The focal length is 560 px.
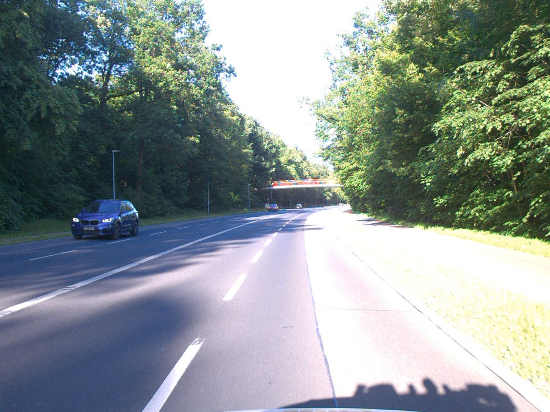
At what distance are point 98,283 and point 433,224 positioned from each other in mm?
23069

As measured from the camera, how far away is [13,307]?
27.5 ft

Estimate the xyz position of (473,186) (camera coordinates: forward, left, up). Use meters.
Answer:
(26.54, -9.61, 0.88)

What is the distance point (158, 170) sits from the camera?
6689cm

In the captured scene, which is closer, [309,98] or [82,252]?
[82,252]

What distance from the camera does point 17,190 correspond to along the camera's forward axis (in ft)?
114

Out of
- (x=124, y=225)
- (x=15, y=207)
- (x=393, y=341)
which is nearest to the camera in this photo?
(x=393, y=341)

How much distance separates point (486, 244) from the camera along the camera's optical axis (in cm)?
1890

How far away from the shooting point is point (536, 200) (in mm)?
18340

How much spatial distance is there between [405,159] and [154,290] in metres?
23.7

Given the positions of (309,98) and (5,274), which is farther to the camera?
(309,98)

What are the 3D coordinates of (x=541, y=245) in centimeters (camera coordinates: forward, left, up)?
(1633, -800, -114)

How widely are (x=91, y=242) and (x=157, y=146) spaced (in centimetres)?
2714

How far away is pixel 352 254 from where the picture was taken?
56.1 feet

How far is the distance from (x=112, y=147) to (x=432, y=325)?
47248 mm

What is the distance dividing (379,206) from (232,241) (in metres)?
37.9

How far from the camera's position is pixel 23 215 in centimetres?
3183

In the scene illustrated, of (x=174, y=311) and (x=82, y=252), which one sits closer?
(x=174, y=311)

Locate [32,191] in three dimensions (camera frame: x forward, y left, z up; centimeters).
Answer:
(3586, 1533, 91)

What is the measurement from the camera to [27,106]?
94.9 feet

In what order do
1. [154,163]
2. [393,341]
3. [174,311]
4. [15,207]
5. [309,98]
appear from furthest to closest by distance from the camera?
[154,163], [309,98], [15,207], [174,311], [393,341]

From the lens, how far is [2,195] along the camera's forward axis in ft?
93.5

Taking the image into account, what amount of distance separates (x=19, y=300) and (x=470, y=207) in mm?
20678
